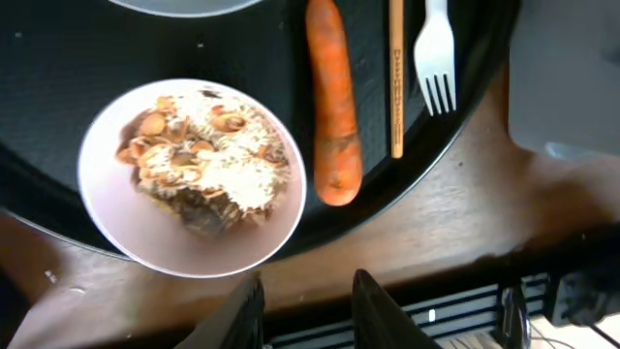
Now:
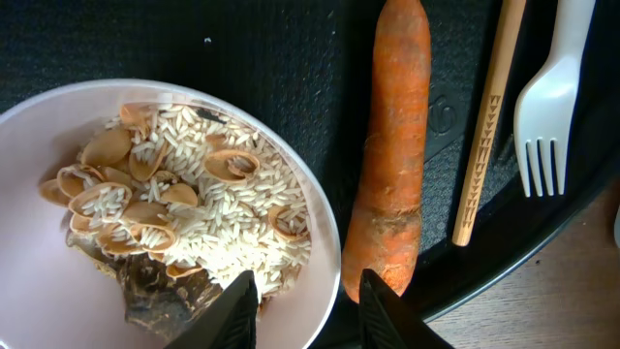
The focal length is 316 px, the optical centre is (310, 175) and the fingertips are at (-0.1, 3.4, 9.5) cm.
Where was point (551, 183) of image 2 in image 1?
[447, 103]
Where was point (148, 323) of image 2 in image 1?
[198, 226]
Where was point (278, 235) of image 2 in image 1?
[267, 163]
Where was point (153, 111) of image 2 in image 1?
[175, 97]
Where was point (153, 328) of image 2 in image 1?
[201, 229]
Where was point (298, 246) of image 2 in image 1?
[281, 169]
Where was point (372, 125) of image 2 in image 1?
[314, 84]
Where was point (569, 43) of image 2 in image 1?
[435, 6]
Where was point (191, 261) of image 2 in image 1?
[216, 187]
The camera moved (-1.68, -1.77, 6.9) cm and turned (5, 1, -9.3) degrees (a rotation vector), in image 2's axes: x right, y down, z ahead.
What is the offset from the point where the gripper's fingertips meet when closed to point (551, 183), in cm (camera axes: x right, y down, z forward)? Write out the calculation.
Same point in image 1: (447, 103)
Lens distortion: small
Without the rotation = (447, 103) rotated by (-5, -1, 9.3) degrees = (446, 154)
Disparity in x = 446 - 551 = -105 px
Pixels from centre = 446 - 310 = 136 px
Depth = (focal length · move right - pixels from centre · move ahead) / disparity = (316 · (-1.68) - 136 · 6.9) / (-105) = (-530.88 - 938.4) / (-105) = -1469.28 / (-105) = 14.0 cm
Right of the camera = (x - centre x) · depth / focal length = (551 - 310) · 14.0 / 316 = 10.7 cm
Down from the camera = (y - centre y) · depth / focal length = (183 - 175) · 14.0 / 316 = 0.4 cm
From the fingertips = (right, down, depth) - fingertips = (10.7, 0.4, 14.0) - (-0.1, 3.4, 9.5) = (10.8, -3.0, 4.5) cm
Between the fingers? no
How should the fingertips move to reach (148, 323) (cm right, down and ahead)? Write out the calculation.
Same point in image 1: (198, 226)
Lens distortion: small
Without the rotation = (198, 226) rotated by (-5, -1, 9.3) degrees = (181, 235)
Disparity in y = 235 - 323 = -88 px
Pixels from centre = 235 - 175 = 60 px
Depth = (focal length · move down - pixels from centre · move ahead) / disparity = (316 · (-1.77) - 60 · 6.9) / (-88) = (-559.32 - 414) / (-88) = -973.32 / (-88) = 11.1 cm
Right of the camera = (x - centre x) · depth / focal length = (148 - 310) · 11.1 / 316 = -5.7 cm
Down from the camera = (y - centre y) · depth / focal length = (323 - 175) · 11.1 / 316 = 5.2 cm
From the fingertips = (right, down, depth) - fingertips = (-5.7, 5.2, 11.1) - (-0.1, 3.4, 9.5) = (-5.6, 1.8, 1.6) cm
Between the fingers? no
